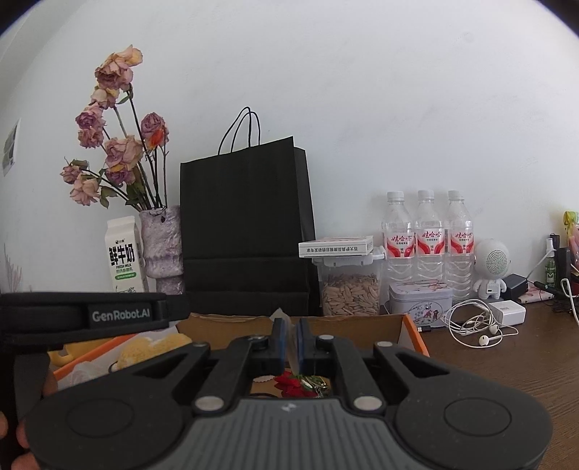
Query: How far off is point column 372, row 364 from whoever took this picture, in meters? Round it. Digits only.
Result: 0.08
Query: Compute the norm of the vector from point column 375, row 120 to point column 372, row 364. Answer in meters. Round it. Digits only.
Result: 0.54
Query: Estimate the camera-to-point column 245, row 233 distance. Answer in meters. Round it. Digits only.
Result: 0.47
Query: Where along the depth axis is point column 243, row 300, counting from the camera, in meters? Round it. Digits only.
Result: 0.49
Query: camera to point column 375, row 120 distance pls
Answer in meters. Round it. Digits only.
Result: 0.48
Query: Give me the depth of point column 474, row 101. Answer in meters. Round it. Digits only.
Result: 0.41
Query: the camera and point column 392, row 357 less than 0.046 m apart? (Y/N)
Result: N
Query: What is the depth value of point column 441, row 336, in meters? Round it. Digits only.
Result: 0.35
